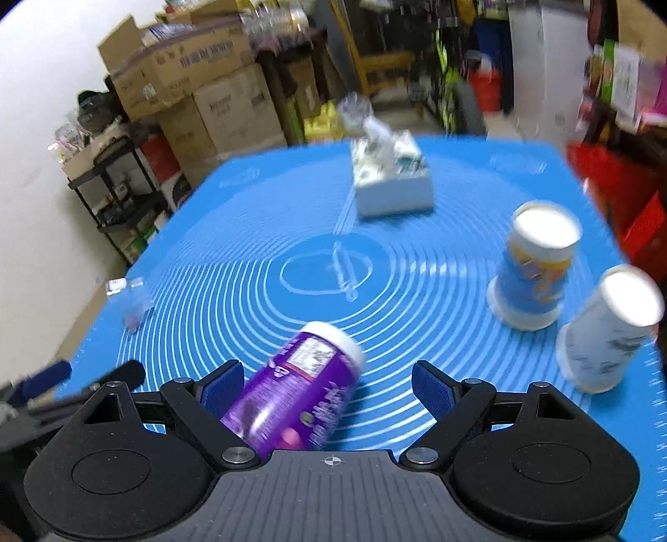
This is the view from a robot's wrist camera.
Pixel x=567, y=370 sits 18.0 centimeters from the camera.
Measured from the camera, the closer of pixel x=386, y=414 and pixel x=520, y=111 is pixel x=386, y=414.
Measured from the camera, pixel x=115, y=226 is 96.2 centimeters away.
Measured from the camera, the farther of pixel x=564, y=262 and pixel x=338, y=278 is pixel x=338, y=278.
